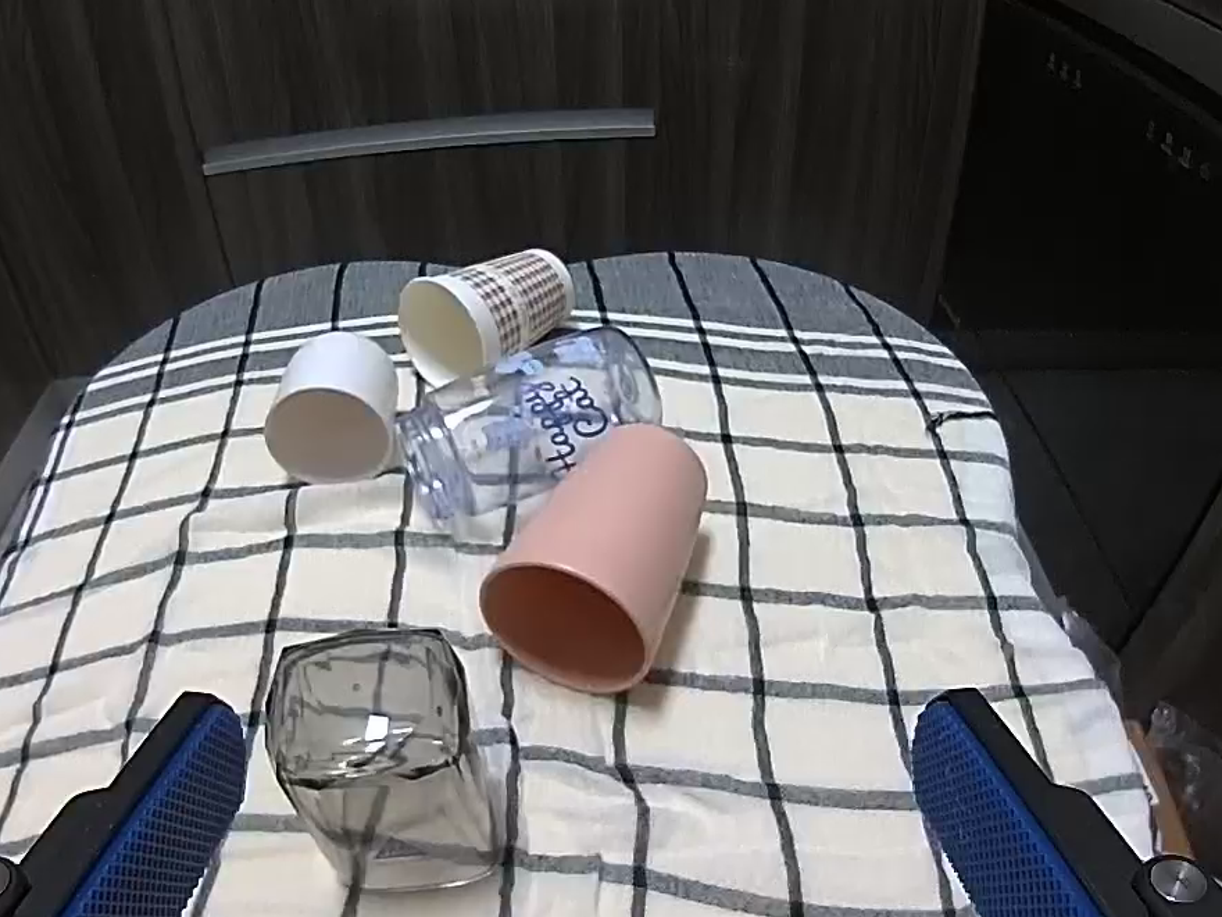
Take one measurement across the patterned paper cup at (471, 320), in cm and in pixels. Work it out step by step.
Actual size ≈ 10.8 cm
Edges: (402, 337), (574, 296)
Size in pixels = √((574 − 402)² + (337 − 296)²) = 177 px
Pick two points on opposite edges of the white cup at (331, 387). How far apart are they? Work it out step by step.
Actual size ≈ 8.0 cm
Edges: (331, 332), (331, 482)
Size in pixels = 482 − 332 = 150 px
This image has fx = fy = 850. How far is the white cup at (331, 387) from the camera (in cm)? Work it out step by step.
Distance from the camera = focal length × actual size / size in pixels = 850 × 8.0 / 150 = 45.3 cm
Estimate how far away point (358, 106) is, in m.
0.97
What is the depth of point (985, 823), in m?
0.09
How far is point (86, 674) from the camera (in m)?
0.35
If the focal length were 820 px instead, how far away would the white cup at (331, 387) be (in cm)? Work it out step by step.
Distance from the camera = focal length × actual size / size in pixels = 820 × 8.0 / 150 = 43.7 cm
